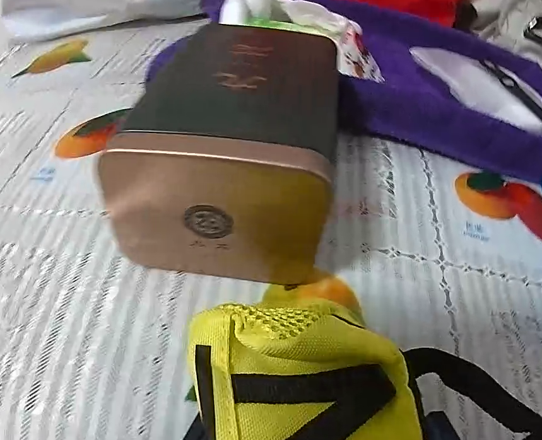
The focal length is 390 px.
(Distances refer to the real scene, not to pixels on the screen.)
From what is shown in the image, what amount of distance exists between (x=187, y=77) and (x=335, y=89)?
0.060m

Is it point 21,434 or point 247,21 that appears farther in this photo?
point 247,21

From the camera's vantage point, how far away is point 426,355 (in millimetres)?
136

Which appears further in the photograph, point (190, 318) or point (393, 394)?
point (190, 318)

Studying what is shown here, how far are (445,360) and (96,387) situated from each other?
13.6 centimetres

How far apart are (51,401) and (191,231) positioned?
8.3 centimetres

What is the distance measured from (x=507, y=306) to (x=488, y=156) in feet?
0.365

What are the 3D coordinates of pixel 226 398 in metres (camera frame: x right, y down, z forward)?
(-0.013, 0.048, 0.097)

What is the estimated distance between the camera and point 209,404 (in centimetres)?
9.7

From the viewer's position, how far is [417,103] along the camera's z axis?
8.52 inches

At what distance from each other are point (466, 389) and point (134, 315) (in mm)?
136

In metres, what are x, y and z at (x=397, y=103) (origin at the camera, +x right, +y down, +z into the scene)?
(0.072, -0.073, 0.218)

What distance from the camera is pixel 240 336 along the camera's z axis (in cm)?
11.1

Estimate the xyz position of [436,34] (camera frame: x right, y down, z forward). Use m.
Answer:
(0.163, -0.210, 0.358)

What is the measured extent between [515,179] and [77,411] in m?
0.288

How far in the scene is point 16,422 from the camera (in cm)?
10.9

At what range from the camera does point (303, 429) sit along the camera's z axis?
3.57 inches

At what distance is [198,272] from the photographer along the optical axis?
6.26 inches

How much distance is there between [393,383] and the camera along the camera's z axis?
0.333 ft

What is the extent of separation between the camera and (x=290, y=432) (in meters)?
0.092

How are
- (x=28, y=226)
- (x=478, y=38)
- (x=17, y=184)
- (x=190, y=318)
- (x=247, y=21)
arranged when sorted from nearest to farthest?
(x=190, y=318), (x=28, y=226), (x=17, y=184), (x=247, y=21), (x=478, y=38)

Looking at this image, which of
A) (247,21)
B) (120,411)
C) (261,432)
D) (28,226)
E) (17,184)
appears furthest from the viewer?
(247,21)

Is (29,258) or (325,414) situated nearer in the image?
(325,414)
